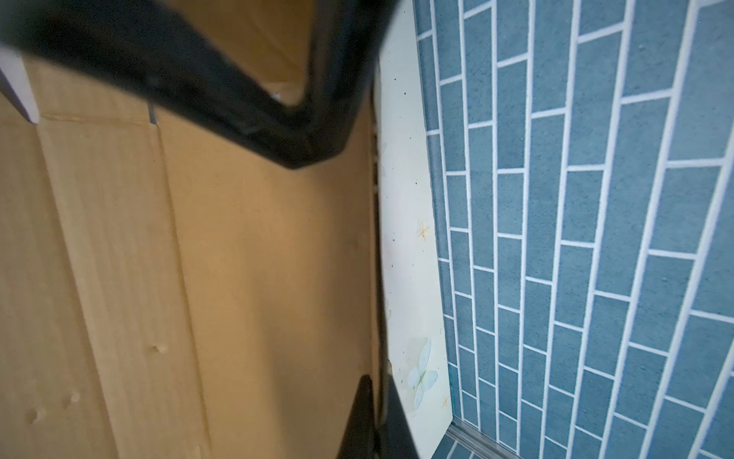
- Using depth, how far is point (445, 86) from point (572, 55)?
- 15.2 centimeters
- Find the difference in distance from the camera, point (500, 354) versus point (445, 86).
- 10.6 centimeters
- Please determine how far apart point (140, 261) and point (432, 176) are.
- 39.8 centimeters
